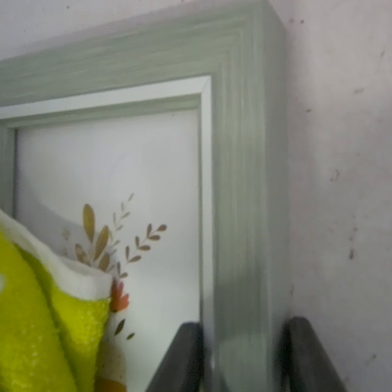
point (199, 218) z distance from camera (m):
0.11
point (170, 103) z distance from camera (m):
0.11
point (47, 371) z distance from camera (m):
0.13
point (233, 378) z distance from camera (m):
0.10
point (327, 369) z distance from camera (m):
0.07
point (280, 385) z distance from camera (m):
0.10
